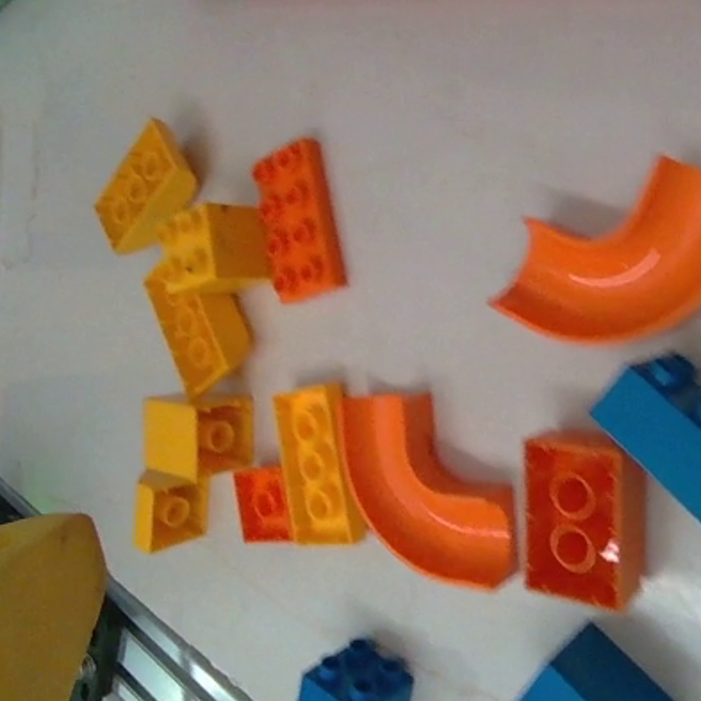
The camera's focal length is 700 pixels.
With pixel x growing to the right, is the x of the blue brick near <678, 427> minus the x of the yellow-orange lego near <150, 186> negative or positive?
Positive
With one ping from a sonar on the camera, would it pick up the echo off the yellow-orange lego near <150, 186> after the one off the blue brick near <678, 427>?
Yes
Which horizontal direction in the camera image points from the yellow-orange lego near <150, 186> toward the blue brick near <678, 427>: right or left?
Right
